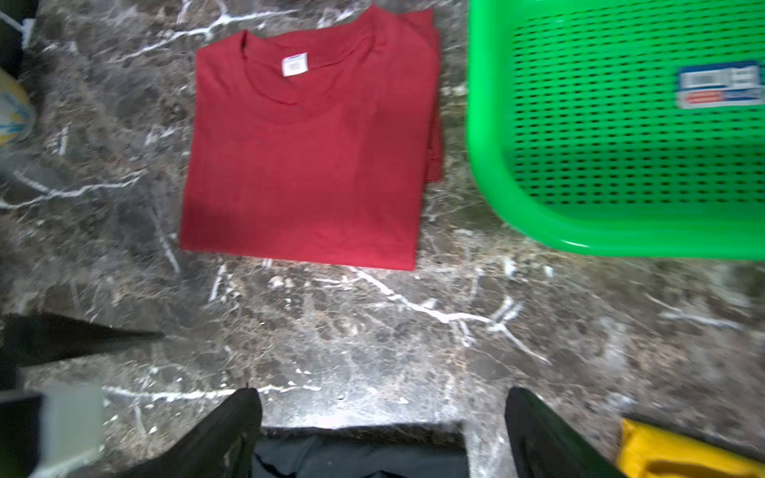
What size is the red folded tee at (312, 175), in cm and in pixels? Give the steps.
Actual size ~ 23.8 cm
Edges: (305, 261), (326, 28)
Apparent size = sqrt((326 - 305)**2 + (261 - 28)**2) = 234 px
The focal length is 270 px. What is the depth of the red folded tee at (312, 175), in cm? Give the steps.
Depth = focal length * actual size / apparent size = 270 * 23.8 / 234 = 27.5 cm
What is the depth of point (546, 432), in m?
0.072
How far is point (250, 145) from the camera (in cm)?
30.7
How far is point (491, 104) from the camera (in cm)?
15.2
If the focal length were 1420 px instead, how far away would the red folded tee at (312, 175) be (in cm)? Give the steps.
Depth = focal length * actual size / apparent size = 1420 * 23.8 / 234 = 144.4 cm
